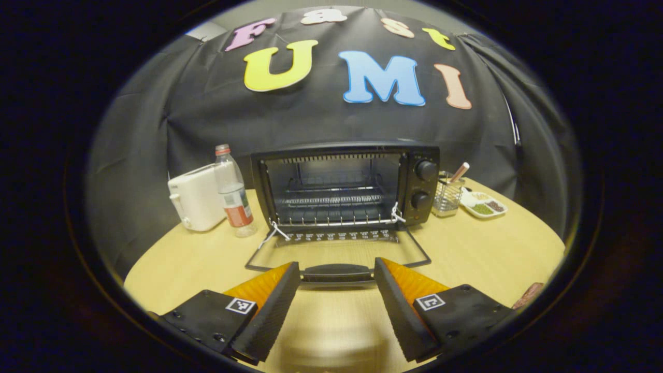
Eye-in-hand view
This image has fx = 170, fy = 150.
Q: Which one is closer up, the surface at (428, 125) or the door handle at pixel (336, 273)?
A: the door handle at pixel (336, 273)
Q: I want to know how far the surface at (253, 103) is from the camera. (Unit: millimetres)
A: 533mm
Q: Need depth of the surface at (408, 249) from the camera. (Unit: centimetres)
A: 27.6cm
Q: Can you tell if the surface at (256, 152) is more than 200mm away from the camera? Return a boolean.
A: true
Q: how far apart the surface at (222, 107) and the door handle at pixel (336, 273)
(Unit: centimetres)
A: 79.4cm
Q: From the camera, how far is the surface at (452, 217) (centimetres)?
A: 34.5cm
